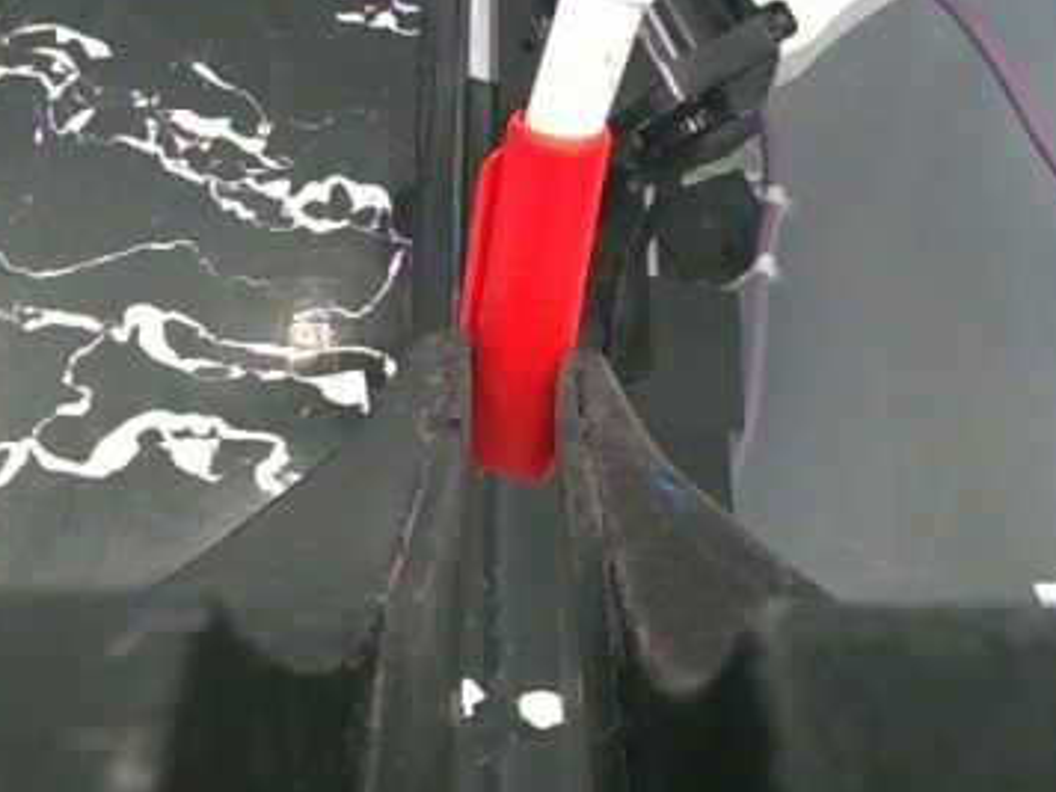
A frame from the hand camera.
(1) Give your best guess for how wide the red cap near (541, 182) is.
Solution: 14 mm
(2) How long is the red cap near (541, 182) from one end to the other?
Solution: 37 mm
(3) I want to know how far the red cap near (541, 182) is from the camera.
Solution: 134 mm
